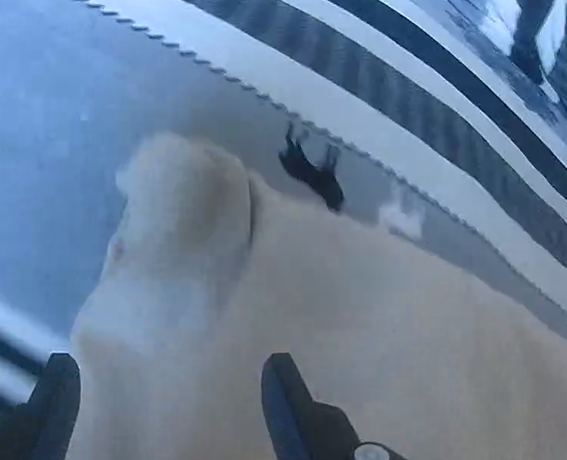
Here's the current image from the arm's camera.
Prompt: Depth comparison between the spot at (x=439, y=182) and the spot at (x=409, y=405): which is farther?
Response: the spot at (x=439, y=182)

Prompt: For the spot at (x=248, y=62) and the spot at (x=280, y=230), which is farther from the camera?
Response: the spot at (x=248, y=62)

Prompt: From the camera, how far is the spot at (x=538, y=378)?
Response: about 332 mm

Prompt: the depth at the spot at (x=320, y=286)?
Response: about 261 mm

